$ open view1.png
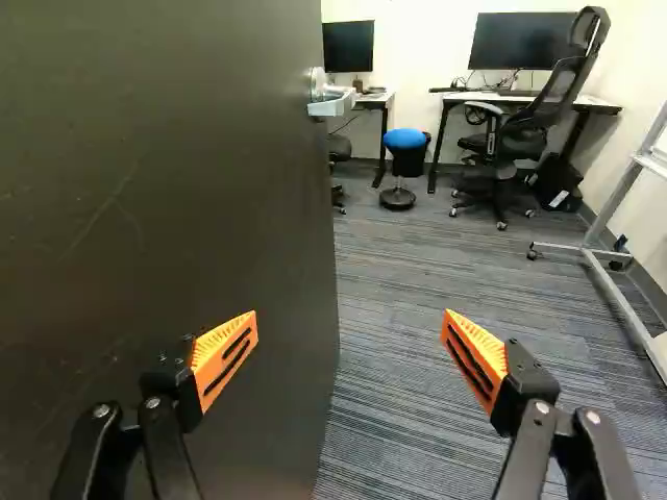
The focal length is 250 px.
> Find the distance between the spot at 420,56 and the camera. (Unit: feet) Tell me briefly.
The depth is 7.3 ft.
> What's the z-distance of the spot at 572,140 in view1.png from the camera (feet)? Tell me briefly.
I'd say 6.9 ft.
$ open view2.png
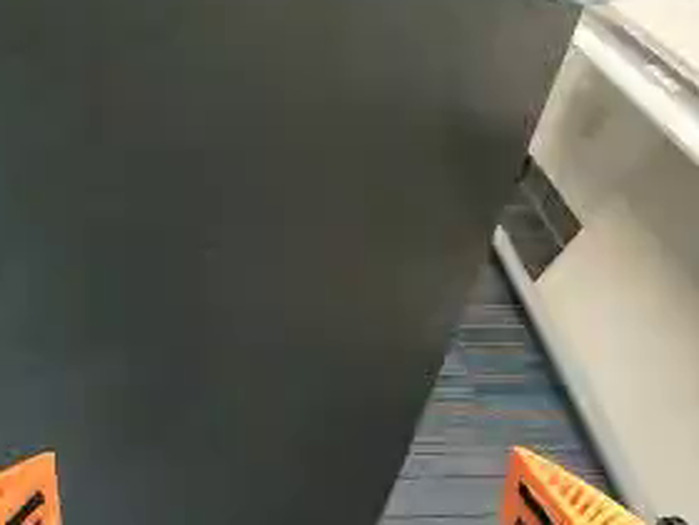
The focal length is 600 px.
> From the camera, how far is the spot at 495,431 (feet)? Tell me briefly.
4.4 ft.
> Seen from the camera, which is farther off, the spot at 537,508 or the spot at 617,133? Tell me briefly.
Probably the spot at 617,133.
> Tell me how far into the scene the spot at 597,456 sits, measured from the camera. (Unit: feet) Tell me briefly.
About 4.4 ft from the camera.
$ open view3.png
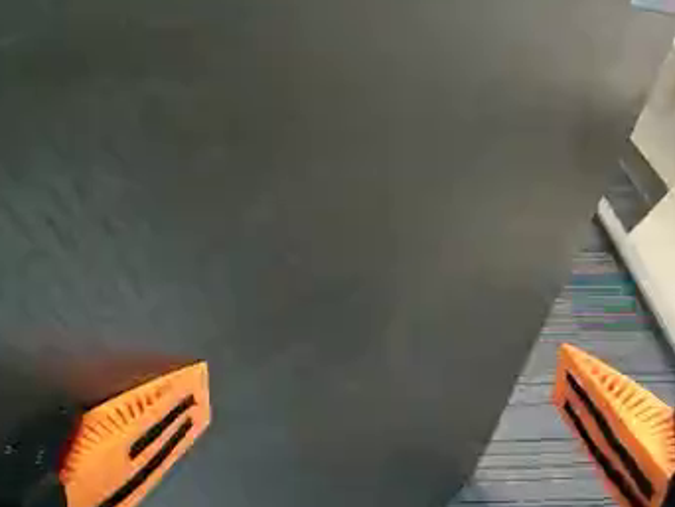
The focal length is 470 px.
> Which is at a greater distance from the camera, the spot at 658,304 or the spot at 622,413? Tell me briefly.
It would be the spot at 658,304.
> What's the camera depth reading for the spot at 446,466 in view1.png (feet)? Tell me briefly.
It's roughly 2.6 ft from the lens.
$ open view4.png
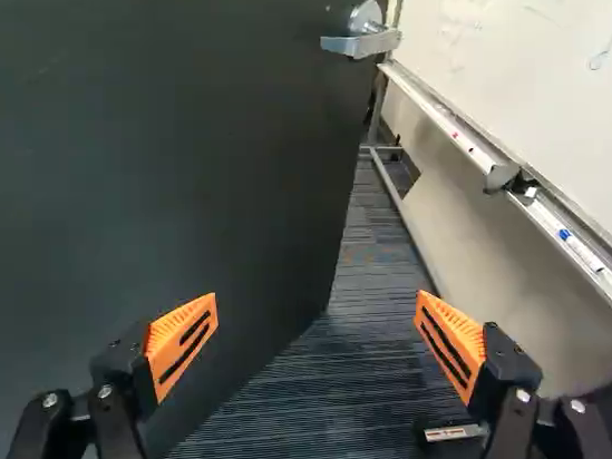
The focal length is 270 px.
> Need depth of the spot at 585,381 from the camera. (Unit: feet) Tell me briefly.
I'd estimate 2.2 ft.
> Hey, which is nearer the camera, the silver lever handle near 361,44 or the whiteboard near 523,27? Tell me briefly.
the silver lever handle
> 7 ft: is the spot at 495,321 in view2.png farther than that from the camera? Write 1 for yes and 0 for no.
0
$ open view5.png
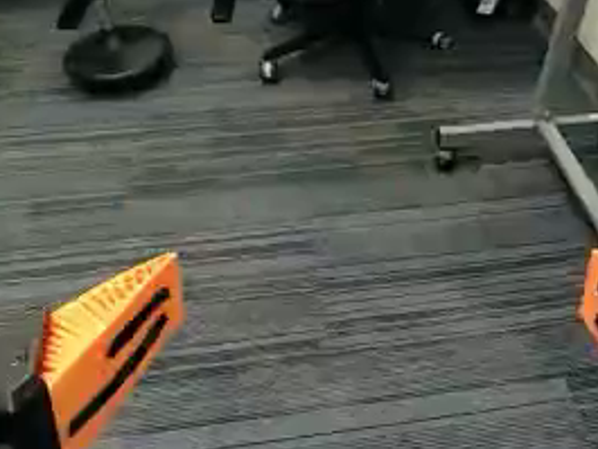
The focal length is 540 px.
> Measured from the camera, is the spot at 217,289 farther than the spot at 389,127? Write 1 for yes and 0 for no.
0
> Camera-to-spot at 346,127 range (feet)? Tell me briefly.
I'd estimate 5.0 ft.
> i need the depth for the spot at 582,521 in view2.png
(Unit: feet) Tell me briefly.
Somewhere near 0.5 ft.
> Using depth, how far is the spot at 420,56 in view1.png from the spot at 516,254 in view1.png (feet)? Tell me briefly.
Around 6.4 ft, point to point.
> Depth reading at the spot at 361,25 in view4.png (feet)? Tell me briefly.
The spot at 361,25 in view4.png sits about 1.5 ft away.
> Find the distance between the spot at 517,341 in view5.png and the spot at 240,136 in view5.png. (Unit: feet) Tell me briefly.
~2.9 ft
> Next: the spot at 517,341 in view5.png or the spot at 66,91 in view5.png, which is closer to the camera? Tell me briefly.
the spot at 517,341 in view5.png
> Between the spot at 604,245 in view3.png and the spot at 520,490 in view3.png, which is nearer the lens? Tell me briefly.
The spot at 520,490 in view3.png is closer.
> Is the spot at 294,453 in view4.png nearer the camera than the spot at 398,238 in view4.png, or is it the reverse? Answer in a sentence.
It looks like the spot at 294,453 in view4.png is nearer.
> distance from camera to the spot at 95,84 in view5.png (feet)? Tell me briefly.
Approximately 5.7 ft.
